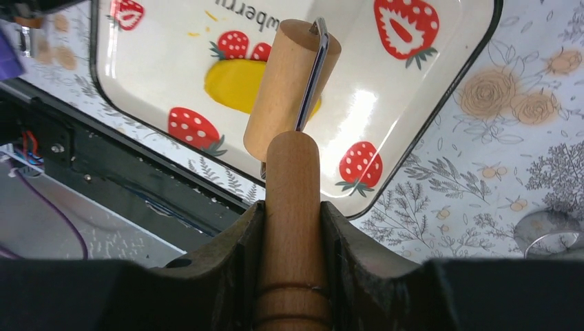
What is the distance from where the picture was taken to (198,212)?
41.5 cm

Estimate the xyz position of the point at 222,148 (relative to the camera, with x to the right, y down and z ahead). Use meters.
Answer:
(-0.085, -0.024, 0.352)

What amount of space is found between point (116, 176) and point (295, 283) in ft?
1.353

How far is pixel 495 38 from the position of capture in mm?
240

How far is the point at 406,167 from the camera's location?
30.8 cm

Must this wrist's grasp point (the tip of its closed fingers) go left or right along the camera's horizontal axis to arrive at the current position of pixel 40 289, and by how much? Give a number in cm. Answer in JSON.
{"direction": "left", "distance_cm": 2.6}

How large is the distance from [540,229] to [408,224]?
0.124 m

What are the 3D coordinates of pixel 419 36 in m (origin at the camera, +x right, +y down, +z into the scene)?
(0.106, -0.112, 0.251)

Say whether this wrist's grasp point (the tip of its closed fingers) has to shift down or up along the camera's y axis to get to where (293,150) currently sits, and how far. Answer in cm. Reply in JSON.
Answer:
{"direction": "up", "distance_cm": 2.7}

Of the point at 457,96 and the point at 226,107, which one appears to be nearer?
the point at 457,96

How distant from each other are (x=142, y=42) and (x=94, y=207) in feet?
0.954

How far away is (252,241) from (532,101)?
0.925 ft

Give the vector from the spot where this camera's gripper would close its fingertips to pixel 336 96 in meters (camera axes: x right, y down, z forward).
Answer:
(0.042, -0.089, 0.144)

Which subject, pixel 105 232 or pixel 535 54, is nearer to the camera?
pixel 535 54

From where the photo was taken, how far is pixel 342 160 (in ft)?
1.053

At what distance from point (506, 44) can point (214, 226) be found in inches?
15.06

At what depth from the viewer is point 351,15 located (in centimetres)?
25.9

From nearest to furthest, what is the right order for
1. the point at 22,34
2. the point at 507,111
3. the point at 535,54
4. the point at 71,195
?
the point at 535,54, the point at 507,111, the point at 22,34, the point at 71,195

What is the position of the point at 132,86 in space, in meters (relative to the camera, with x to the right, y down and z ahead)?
(-0.192, -0.098, 0.349)

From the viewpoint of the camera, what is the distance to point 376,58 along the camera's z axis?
0.881ft

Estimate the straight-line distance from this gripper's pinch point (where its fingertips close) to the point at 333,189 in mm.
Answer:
195

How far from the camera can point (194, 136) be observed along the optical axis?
0.352m

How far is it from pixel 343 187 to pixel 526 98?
0.185 metres

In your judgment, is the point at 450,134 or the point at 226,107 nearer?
the point at 450,134

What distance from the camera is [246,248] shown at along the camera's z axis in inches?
3.37

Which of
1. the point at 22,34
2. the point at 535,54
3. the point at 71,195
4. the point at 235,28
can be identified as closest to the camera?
the point at 535,54

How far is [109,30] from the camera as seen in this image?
32.6 centimetres
